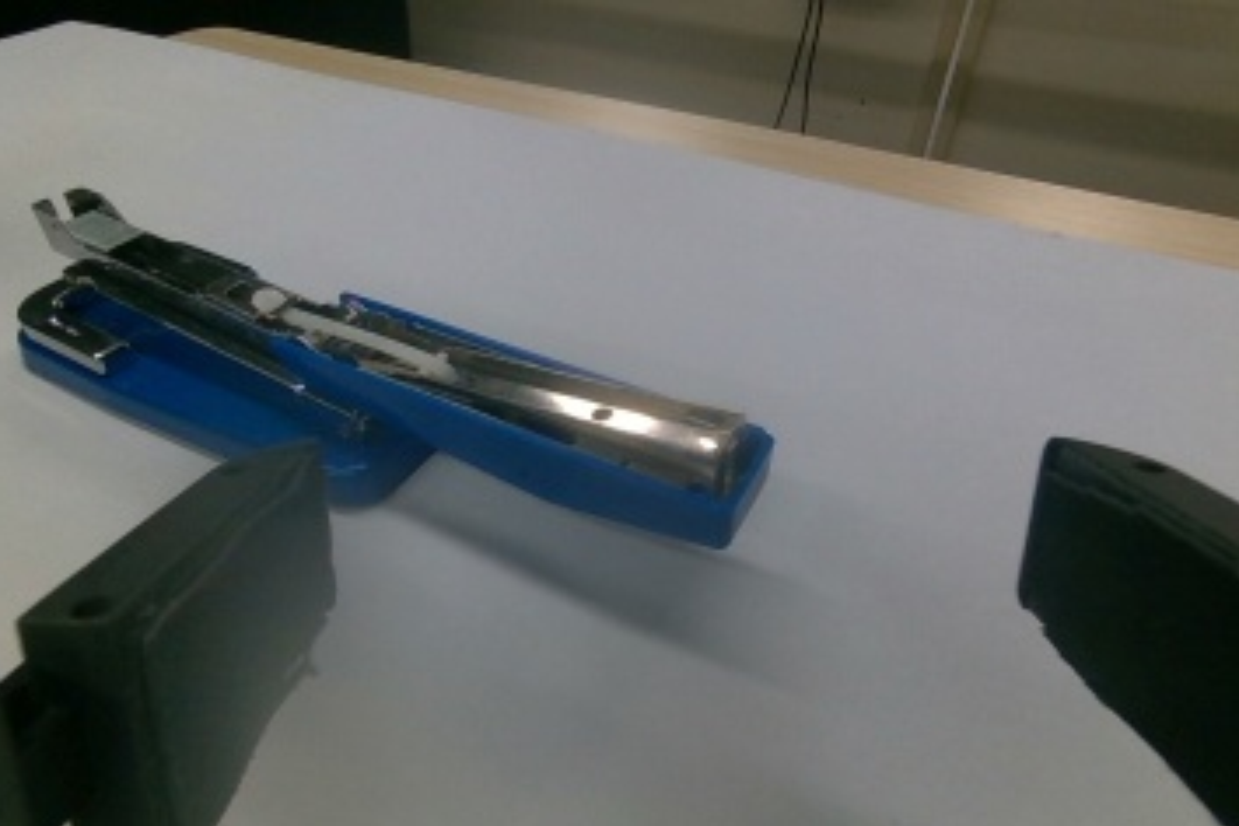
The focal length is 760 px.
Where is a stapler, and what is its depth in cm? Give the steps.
Pixel: (393, 376)
Endpoints: (341, 505), (408, 314)
Size in pixels = √((408 - 341)² + (505 - 314)²) = 202 px
True size ≈ 4.7 cm
Depth = focal length × true size / size in pixels = 760 × 4.7 / 202 = 17.7 cm
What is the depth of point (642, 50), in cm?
137.3
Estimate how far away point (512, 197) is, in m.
0.301
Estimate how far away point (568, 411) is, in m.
0.149
